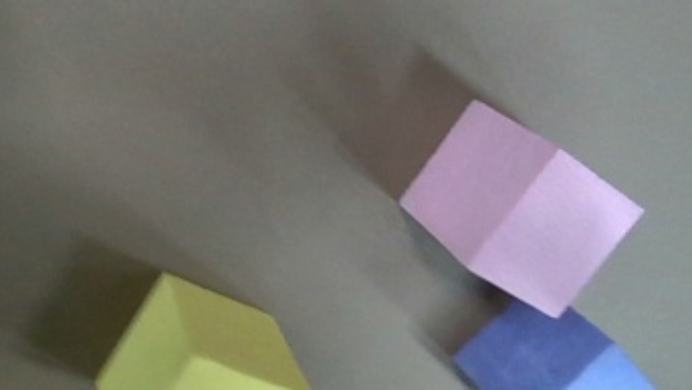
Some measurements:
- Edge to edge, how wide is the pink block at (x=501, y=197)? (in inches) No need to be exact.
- ~2 inches
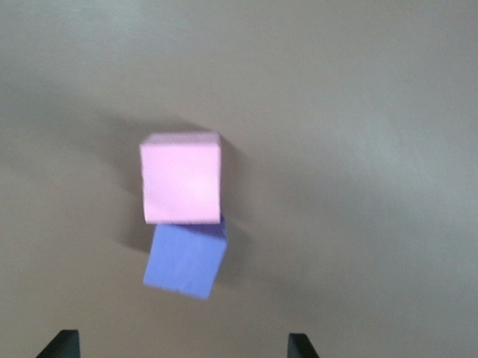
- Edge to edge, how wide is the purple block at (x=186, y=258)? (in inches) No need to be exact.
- ~2 inches
